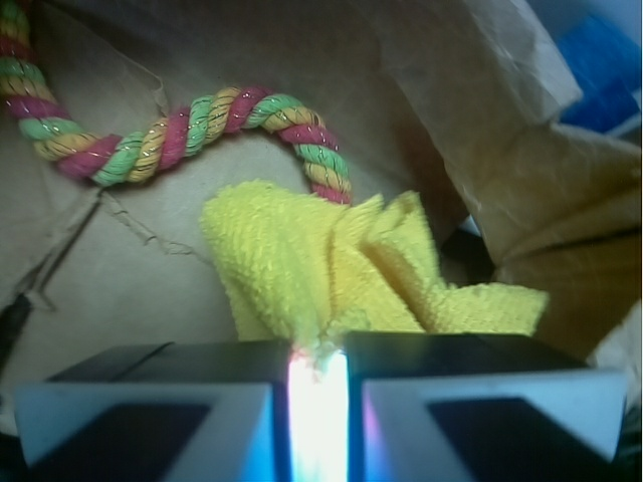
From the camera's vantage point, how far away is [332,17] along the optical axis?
11.7cm

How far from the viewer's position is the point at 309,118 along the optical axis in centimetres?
13.7

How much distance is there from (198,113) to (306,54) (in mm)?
51

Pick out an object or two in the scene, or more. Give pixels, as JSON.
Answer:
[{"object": "yellow cloth", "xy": [300, 262]}]

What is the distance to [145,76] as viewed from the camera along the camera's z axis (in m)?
0.136

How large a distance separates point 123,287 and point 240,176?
0.068 m

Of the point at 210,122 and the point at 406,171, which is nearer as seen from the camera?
the point at 210,122

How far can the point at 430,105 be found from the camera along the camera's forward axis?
11.9cm

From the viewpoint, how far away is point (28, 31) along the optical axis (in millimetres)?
118

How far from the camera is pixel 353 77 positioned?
5.31 inches

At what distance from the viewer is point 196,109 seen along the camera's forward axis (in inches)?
5.01

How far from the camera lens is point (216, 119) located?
13.0 cm

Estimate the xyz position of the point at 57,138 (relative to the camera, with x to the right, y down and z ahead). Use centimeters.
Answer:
(-8.7, -3.8, 11.0)

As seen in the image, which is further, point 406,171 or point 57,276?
point 406,171

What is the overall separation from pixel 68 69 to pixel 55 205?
0.057 meters

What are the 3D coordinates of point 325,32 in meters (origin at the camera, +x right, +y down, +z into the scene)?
(0.007, -0.082, 0.123)

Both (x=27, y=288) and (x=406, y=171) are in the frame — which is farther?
(x=406, y=171)

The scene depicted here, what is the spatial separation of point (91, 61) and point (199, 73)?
44 millimetres
